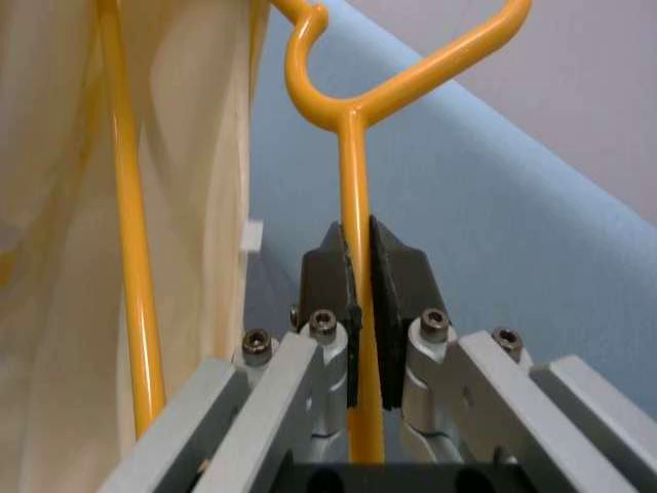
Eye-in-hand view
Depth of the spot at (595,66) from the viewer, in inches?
19.4in
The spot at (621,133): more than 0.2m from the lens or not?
yep
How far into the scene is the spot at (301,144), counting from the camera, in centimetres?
63.2cm
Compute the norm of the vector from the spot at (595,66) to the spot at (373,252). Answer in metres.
0.568m
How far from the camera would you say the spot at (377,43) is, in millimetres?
557mm
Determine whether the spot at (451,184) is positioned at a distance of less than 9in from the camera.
nope
